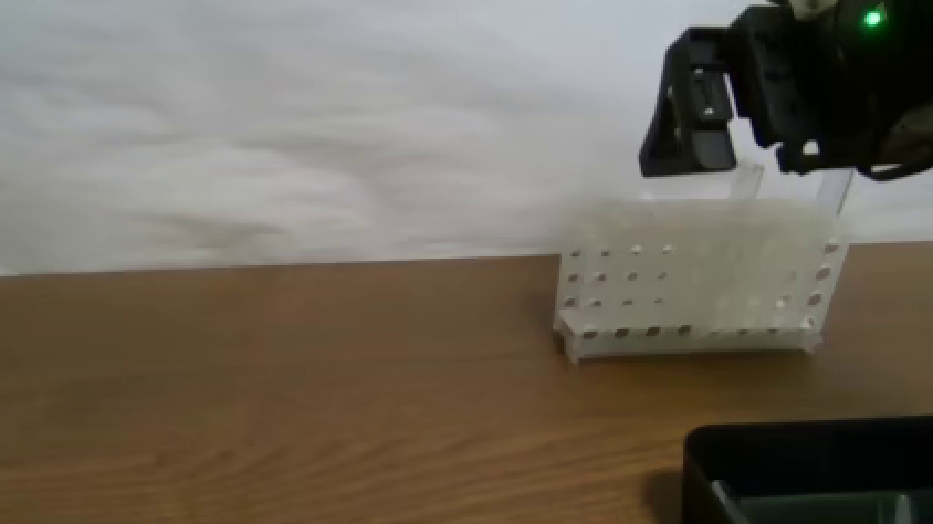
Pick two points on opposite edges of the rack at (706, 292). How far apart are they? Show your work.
Physical span: about 18.9 cm
Opposite edges: (559, 268), (844, 255)
Span in the image = sqrt((844 - 559)^2 + (268 - 255)^2) = 285 px
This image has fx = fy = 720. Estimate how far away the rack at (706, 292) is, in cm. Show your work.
Depth = focal length * physical span / span in the image = 720 * 18.9 / 285 = 47.7 cm
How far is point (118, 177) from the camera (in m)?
0.580
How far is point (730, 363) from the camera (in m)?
0.487
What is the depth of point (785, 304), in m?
0.484
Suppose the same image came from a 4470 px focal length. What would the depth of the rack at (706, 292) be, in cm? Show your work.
Depth = focal length * physical span / span in the image = 4470 * 18.9 / 285 = 296.4 cm
